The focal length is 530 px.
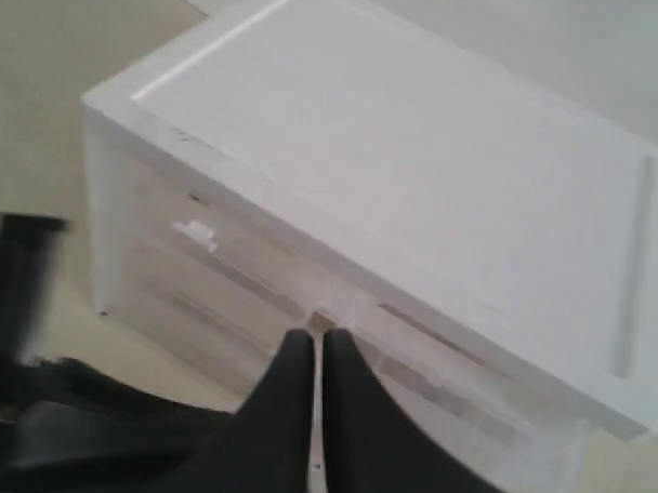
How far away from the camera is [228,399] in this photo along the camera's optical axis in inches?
16.95

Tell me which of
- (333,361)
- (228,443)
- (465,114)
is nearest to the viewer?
(228,443)

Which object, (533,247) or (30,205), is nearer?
(533,247)

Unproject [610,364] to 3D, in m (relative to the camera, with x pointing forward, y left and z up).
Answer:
(0.275, -0.142, -0.060)

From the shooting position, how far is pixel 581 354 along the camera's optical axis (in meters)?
0.28

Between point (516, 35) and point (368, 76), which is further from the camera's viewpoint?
point (516, 35)

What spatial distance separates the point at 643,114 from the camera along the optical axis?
0.52 meters

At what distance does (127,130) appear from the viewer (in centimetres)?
28.9

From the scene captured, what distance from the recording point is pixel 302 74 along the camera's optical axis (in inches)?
14.08

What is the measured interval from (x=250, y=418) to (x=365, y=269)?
19.4 cm

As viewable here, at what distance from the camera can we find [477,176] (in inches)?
13.10

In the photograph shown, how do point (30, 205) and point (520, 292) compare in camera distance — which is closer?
point (520, 292)

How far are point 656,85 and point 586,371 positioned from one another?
0.36 m

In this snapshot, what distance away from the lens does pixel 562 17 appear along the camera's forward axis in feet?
1.70

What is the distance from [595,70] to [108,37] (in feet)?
1.95

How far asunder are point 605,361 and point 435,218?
0.11m

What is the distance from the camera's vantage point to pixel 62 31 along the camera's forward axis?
0.69m

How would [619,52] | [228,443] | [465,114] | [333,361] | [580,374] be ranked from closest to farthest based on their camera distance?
[228,443] < [333,361] < [580,374] < [465,114] < [619,52]

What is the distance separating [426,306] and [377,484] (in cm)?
20.8

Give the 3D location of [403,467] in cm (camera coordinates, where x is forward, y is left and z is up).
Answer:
(6.9, -0.9, -2.8)

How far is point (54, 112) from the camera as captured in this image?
59.7 centimetres

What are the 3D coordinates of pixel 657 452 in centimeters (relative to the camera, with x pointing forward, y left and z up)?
(52.2, -31.3, -19.6)

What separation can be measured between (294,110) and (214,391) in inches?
9.20
